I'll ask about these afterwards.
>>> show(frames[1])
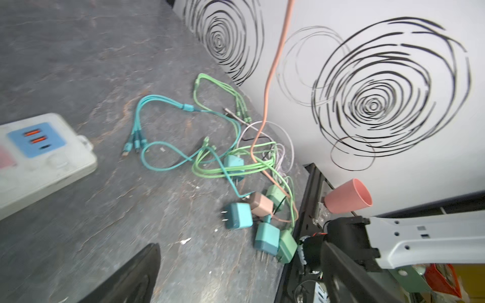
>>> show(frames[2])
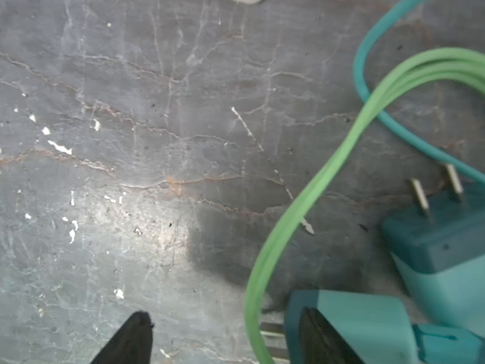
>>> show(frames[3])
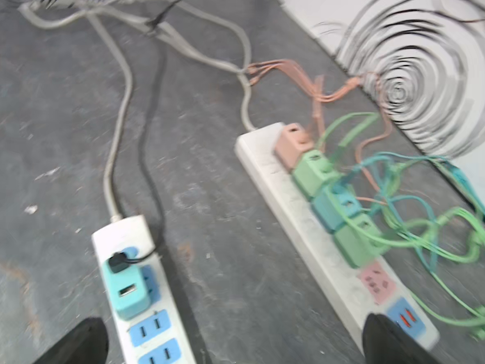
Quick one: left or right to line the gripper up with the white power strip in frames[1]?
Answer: left
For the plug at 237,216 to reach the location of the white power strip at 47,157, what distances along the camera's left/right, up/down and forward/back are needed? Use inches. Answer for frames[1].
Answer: left by 8.4, up by 3.9, back by 4.1
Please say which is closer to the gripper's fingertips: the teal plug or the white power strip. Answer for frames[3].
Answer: teal plug
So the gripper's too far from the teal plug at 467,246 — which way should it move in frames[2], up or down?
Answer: up
